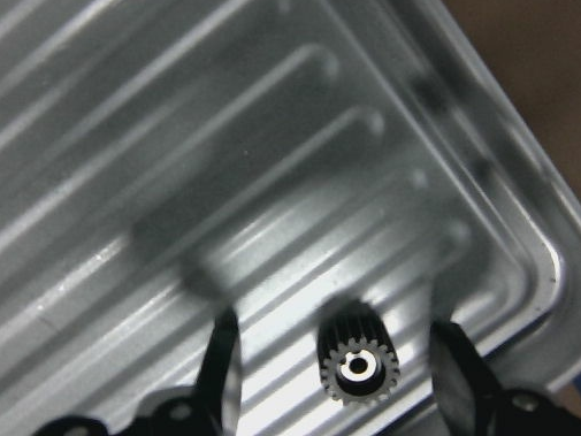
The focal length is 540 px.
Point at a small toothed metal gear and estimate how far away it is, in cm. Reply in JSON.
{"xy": [358, 360], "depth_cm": 14.7}
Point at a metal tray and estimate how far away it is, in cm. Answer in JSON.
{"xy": [205, 96], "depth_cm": 13.8}
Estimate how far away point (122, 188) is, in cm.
14.2
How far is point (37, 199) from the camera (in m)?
0.141
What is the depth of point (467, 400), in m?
0.121
